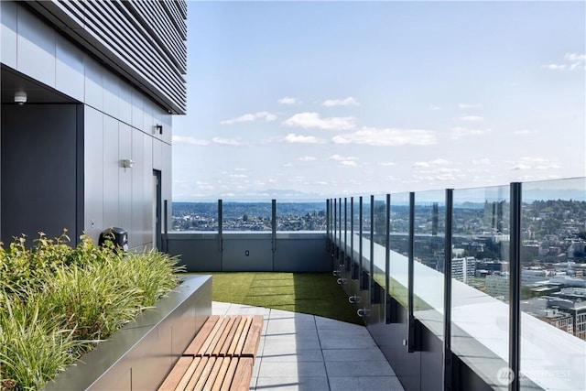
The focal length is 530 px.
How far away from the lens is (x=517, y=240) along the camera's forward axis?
238cm

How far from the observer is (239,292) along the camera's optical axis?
10.2 m

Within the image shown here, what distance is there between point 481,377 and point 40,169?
6937 mm

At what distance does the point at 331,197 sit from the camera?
1305cm

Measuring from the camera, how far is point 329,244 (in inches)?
503

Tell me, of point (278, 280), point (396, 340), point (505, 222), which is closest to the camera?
point (505, 222)

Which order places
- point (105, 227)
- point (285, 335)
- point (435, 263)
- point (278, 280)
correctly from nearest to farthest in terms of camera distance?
point (435, 263), point (285, 335), point (105, 227), point (278, 280)

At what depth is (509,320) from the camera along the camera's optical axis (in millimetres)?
2486

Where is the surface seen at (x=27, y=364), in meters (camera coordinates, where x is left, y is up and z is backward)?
(1.32, -0.84, -2.63)

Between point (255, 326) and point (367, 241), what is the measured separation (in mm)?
1888

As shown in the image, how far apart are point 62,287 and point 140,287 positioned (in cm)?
100

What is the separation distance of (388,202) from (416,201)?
3.53 ft

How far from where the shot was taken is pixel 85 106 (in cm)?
789

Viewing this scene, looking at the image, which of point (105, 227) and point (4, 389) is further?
point (105, 227)

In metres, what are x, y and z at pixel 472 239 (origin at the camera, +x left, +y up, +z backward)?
(-1.01, -0.25, -3.00)

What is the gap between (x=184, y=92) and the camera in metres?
14.0

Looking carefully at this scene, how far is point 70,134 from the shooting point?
25.6 feet

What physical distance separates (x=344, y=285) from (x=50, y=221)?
510 centimetres

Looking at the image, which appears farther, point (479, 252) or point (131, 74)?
point (131, 74)

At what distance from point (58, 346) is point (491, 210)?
245cm

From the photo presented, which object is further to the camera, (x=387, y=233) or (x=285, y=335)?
(x=285, y=335)

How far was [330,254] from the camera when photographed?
12.6 m

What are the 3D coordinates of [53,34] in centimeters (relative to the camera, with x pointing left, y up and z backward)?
(305, 206, -675)
